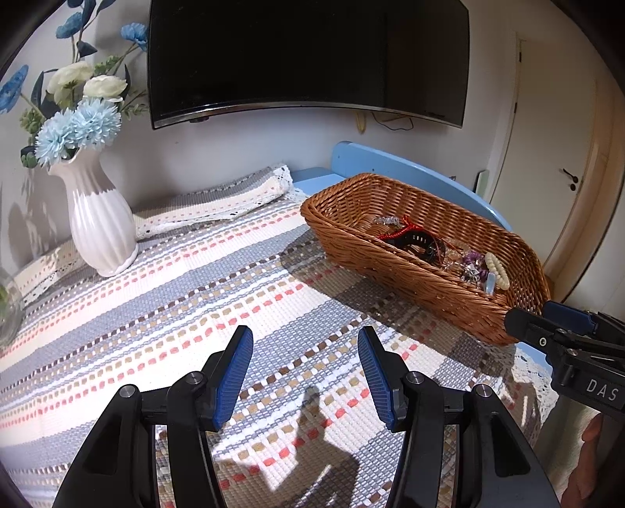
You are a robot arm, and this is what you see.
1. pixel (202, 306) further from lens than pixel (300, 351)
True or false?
True
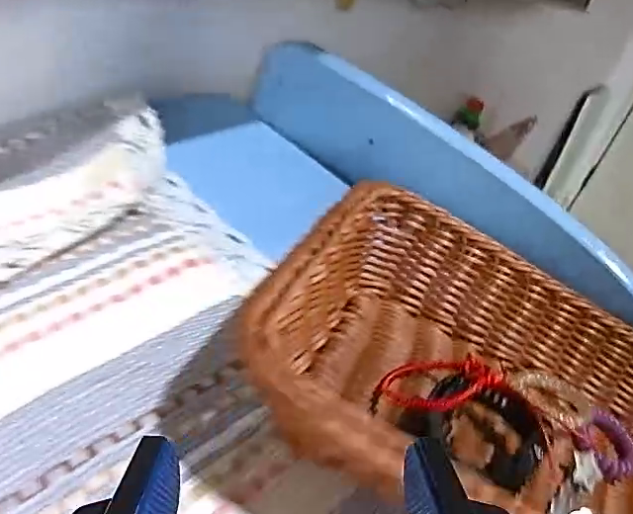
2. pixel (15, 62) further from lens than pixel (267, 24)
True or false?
False
